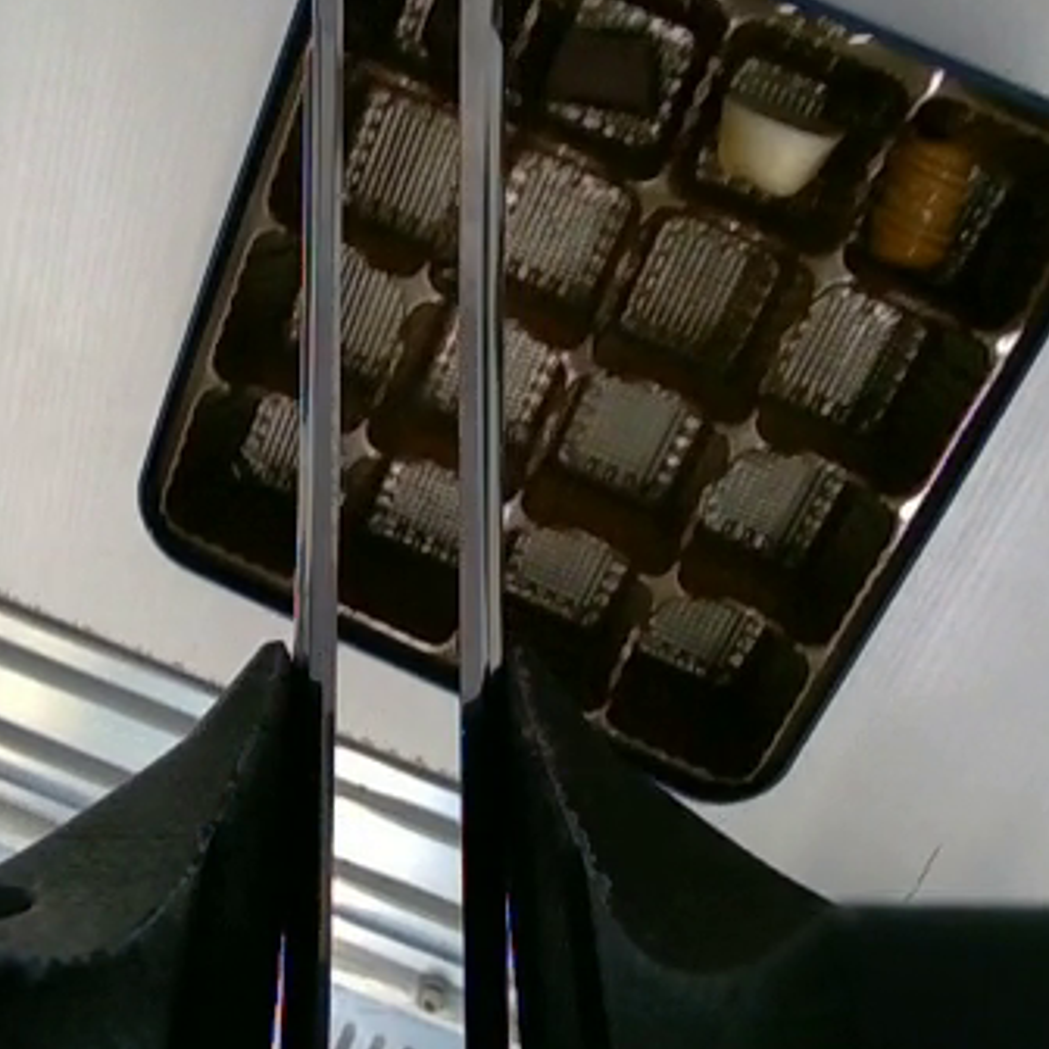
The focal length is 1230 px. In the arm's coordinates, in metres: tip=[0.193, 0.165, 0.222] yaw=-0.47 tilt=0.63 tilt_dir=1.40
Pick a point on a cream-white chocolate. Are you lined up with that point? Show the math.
Cream-white chocolate: at (775, 157)
Spot straight below the gripper: (563, 390)
Gap right in the picture ~ 0.050 m
Gap up in the picture ~ 0.061 m
Picture right, in the arm's axes = (cos(yaw), sin(yaw)) = (cos(-0.47), sin(-0.47)) = (0.892, -0.453)
Picture up, in the arm's axes = (-sin(yaw), cos(yaw)) = (0.453, 0.892)
Move = gap right * picture right + gap up * picture up = 0.050 * (0.892, -0.453) + 0.061 * (0.453, 0.892) = (0.072, 0.032) m
New position = tip + move = (0.193, 0.165) + (0.072, 0.032) = (0.265, 0.197) m
Distance to move = sqrt(0.072**2 + 0.032**2) = 0.079 m
Lined up (within 0.02 m)? 0.079 >= 0.02, so no
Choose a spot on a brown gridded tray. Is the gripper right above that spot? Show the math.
Brown gridded tray: at (753, 385)
Spot straight below the gripper: (563, 390)
Gap right in the picture ~ 0.050 m
Gap up in the picture ~ 0.006 m
Picture right, in the arm's axes = (cos(yaw), sin(yaw)) = (cos(-0.47), sin(-0.47)) = (0.892, -0.453)
Picture up, in the arm's axes = (-sin(yaw), cos(yaw)) = (0.453, 0.892)
Move = gap right * picture right + gap up * picture up = 0.050 * (0.892, -0.453) + 0.006 * (0.453, 0.892) = (0.047, -0.017) m
New position = tip + move = (0.193, 0.165) + (0.047, -0.017) = (0.240, 0.148) m
Distance to move = sqrt(0.047**2 + (-0.017)**2) = 0.050 m
Lined up (within 0.02 m)? 0.050 >= 0.02, so no
